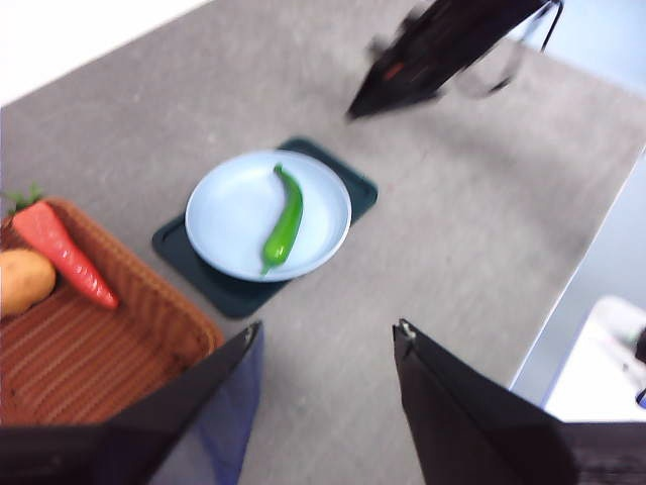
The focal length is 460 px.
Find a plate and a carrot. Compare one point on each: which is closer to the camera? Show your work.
Plate: at (236, 204), depth ≈ 60.0 cm
Carrot: at (36, 222), depth ≈ 47.9 cm
Depths: 47.9 < 60.0
Closer: carrot
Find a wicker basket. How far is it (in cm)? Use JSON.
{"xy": [79, 361], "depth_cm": 46.2}
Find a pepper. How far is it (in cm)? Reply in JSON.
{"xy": [279, 245], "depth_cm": 54.7}
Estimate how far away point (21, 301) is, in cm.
46.4
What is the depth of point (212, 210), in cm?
59.1
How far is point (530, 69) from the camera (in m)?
0.808
